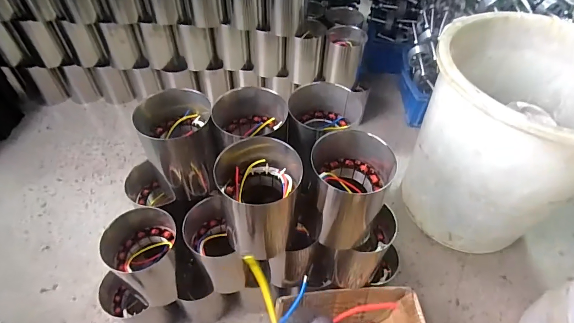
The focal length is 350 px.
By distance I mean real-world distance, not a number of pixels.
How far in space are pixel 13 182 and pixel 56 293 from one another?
0.40 m

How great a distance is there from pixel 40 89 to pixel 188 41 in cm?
57.2

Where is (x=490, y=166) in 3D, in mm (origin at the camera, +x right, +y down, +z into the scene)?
(402, 9, 687)

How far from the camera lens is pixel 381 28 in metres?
1.38

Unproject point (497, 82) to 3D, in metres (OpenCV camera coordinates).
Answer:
(0.537, -0.201, 0.888)

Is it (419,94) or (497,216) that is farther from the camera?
(419,94)

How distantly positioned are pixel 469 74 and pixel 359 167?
523 mm

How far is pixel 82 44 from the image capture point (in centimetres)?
113.2

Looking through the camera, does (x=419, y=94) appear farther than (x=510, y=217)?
Yes

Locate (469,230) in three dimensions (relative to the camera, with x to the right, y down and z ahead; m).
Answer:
(0.436, 0.166, 0.832)

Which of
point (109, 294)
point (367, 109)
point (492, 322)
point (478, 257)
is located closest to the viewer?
point (109, 294)

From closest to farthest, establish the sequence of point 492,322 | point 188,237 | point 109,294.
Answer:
point 188,237 < point 109,294 < point 492,322

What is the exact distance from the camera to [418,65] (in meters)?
1.10

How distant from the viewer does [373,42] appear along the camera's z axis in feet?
4.59

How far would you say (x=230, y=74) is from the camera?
1211mm

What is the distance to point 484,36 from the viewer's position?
82.5 cm

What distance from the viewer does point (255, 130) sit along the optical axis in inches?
25.10

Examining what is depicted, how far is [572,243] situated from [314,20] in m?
0.98

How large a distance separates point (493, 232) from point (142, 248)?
0.77 meters

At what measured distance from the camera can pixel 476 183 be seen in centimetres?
73.3

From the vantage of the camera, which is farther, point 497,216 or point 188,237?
point 497,216

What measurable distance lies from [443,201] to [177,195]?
1.981 ft

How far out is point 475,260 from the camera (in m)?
0.91
